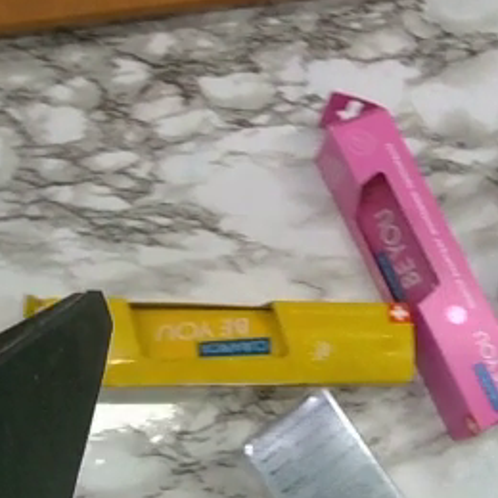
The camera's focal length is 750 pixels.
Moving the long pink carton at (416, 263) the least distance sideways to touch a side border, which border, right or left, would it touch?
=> right
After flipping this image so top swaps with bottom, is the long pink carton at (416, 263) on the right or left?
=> right
